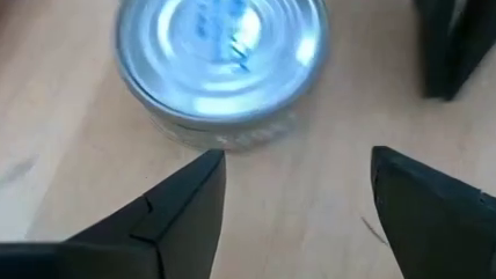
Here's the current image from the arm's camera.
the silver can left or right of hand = left
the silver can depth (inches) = 5
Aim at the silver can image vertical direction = up
